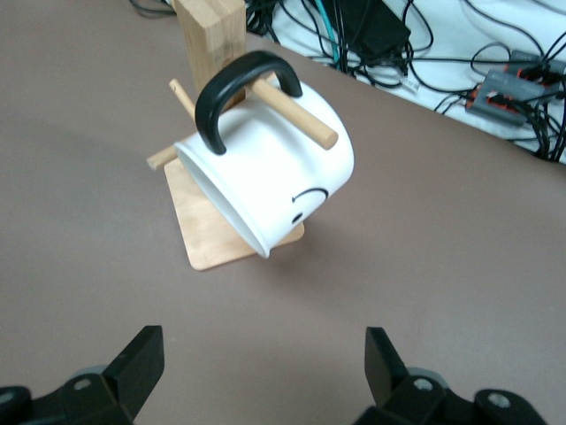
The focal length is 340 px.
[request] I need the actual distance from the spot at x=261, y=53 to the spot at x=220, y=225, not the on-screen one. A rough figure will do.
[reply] 12 inches
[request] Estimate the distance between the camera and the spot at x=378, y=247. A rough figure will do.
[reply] 19 inches
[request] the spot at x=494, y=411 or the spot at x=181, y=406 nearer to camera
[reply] the spot at x=494, y=411
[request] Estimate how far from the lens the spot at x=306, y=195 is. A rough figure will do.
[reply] 8 inches
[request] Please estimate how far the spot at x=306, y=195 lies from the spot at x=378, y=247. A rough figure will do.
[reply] 12 inches
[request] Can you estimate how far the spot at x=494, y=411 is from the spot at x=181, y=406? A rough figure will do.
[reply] 16 inches
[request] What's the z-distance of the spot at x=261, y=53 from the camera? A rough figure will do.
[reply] 7 inches
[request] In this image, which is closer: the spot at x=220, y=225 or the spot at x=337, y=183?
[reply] the spot at x=337, y=183
